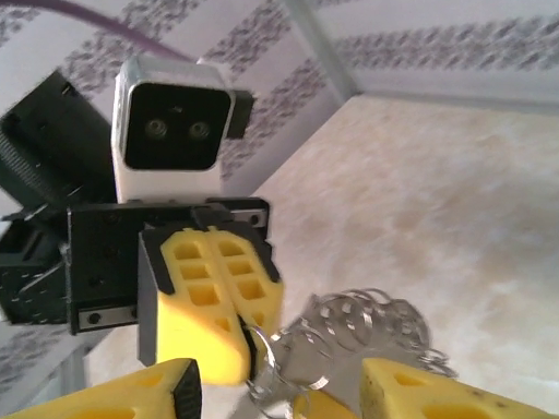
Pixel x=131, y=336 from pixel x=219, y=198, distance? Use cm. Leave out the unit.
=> 58.8
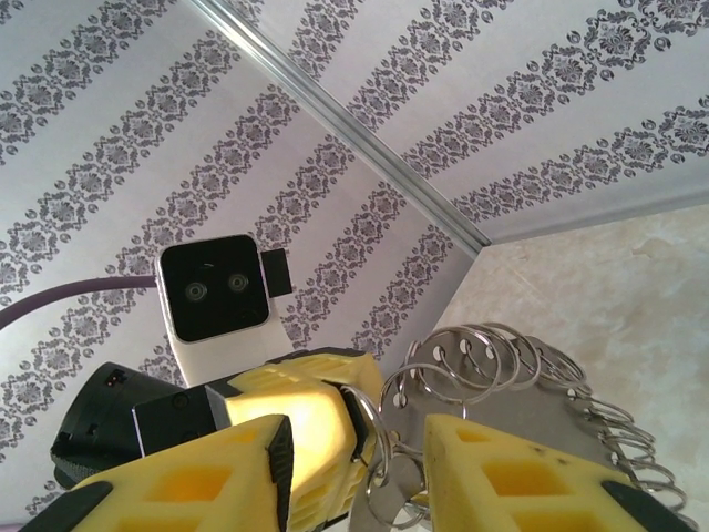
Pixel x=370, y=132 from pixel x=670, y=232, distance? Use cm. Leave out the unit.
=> 51.2
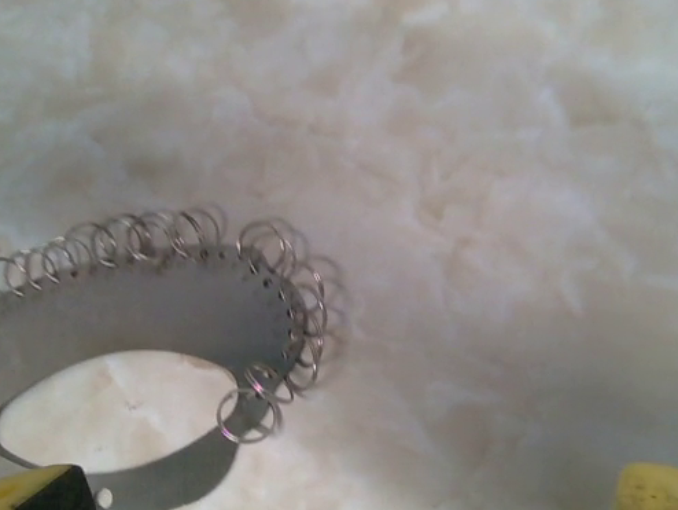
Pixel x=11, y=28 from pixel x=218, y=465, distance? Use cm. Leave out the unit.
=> 33.7
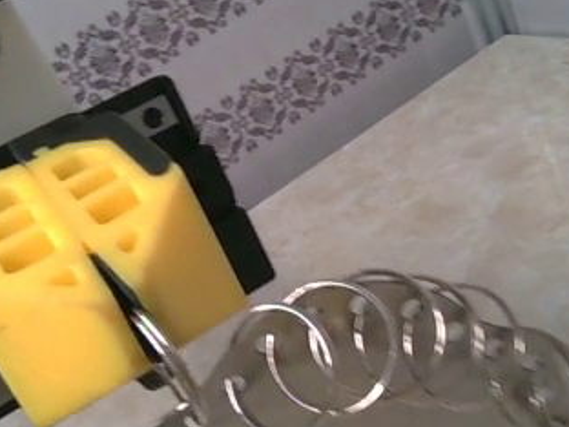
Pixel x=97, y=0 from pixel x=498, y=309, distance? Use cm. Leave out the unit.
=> 48.8
